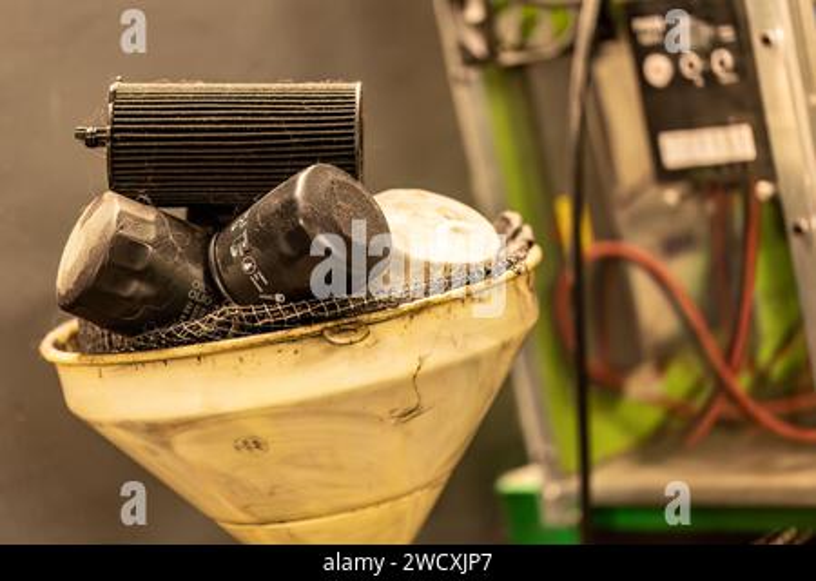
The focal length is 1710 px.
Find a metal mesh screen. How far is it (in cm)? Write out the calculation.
Location: (305, 311)
Endpoints: (80, 351), (526, 253)
Apparent size = √((526 - 80)² + (351 - 253)²) = 457 px
True size ≈ 23.6 cm
Distance = focal length × true size / apparent size = 1710 × 23.6 / 457 = 88.3 cm
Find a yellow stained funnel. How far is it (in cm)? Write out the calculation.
Location: (312, 411)
Endpoints: (106, 436), (501, 382)
Apparent size = √((501 - 106)² + (436 - 382)²) = 399 px
True size ≈ 21.2 cm
Distance = focal length × true size / apparent size = 1710 × 21.2 / 399 = 90.9 cm
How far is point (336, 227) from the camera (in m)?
0.862
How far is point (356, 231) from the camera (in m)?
0.869
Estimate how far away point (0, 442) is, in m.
1.089
